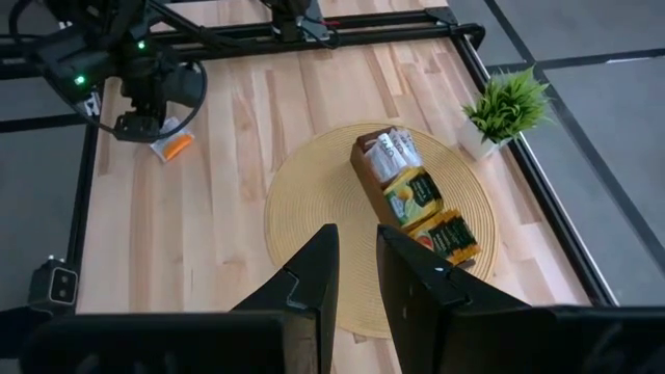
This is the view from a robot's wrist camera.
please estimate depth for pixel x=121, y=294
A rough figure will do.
46cm
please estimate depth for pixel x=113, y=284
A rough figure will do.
47cm
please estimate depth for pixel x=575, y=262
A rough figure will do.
52cm
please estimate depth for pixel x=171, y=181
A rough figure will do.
55cm
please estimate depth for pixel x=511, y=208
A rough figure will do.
57cm
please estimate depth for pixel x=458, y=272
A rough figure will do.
7cm
